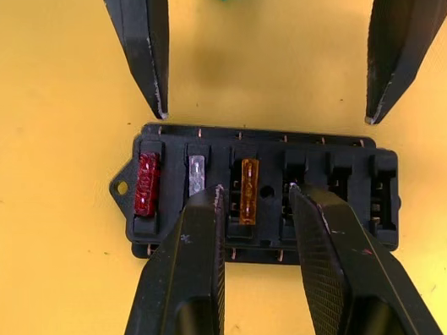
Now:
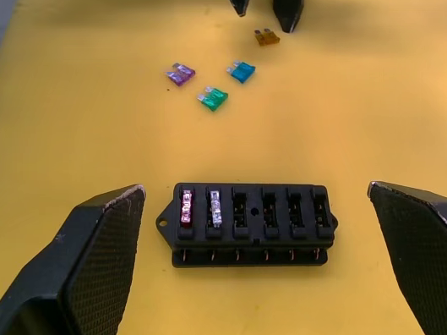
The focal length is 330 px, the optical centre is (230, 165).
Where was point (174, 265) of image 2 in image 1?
[135, 254]
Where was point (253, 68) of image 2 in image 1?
out of view
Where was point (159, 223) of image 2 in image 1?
[116, 188]
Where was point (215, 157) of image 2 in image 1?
[216, 78]
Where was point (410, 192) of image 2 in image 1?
on the gripper
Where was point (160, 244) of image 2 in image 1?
[118, 218]
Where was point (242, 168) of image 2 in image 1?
[257, 100]
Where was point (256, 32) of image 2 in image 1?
out of view
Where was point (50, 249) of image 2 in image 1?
on the gripper
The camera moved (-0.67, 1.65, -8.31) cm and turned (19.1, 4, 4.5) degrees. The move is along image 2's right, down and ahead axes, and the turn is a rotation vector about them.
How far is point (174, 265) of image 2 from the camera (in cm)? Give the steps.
In image 1: (135, 254)
Lens distortion: small
Corrected for the turn = (135, 254) rotated by (-19.1, -4, -4.5) degrees = (104, 404)
Parallax in y = 404 - 265 = 139 px
Pixels from centre = 404 - 165 = 239 px
Depth = (focal length * move down - pixels from centre * move ahead) / parallax = (330 * 1.65 - 239 * (-8.31)) / 139 = (544.5 - (-1986.09)) / 139 = 2530.59 / 139 = 18.2 cm
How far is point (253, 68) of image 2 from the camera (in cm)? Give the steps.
In image 1: out of view, so can't triangulate
Estimated depth ≈ 25.8 cm
